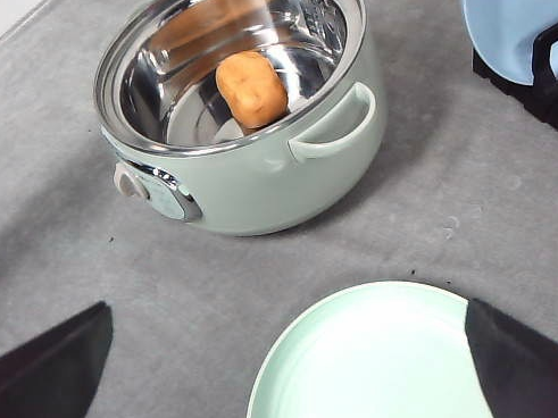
Of the spot at [281, 265] and the spot at [400, 46], which has the smaller depth? the spot at [281, 265]
What depth does the camera see the spot at [207, 180] at? Roughly is fine. Say it as you would aloud. three hundred eighty millimetres
How do the spot at [172, 108] and the spot at [332, 393] compare, which is closer to the camera? the spot at [332, 393]
